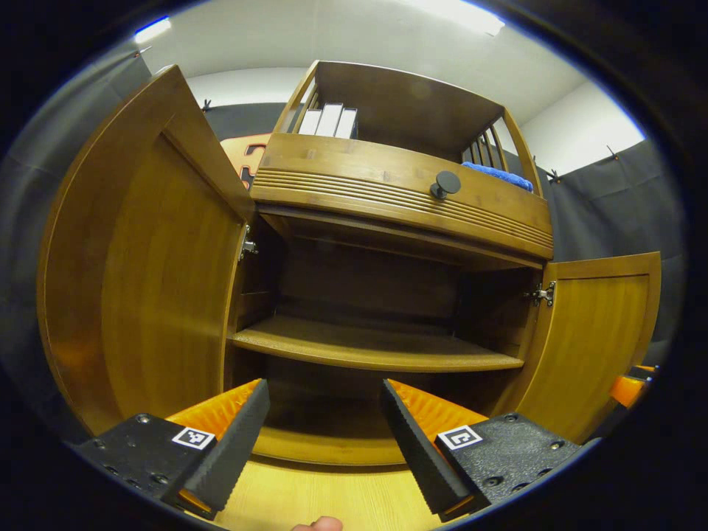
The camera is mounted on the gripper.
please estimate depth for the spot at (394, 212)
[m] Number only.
0.321
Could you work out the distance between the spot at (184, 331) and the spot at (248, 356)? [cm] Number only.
25.1
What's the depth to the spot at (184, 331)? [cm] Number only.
17.4
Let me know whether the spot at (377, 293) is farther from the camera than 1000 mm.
no
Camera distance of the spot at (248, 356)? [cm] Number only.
38.8
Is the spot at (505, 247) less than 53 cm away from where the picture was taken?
yes
